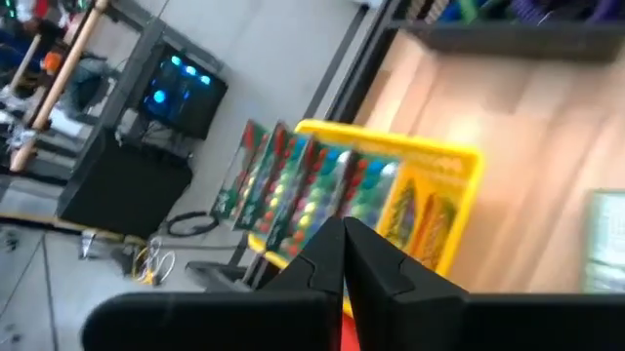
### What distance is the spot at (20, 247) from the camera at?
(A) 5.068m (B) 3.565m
(B)

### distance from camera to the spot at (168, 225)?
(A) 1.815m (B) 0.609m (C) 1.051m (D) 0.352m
(A)

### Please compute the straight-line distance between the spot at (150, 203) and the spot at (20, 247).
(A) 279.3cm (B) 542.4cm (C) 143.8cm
(A)

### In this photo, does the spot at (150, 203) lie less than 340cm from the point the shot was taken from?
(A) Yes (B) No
(A)

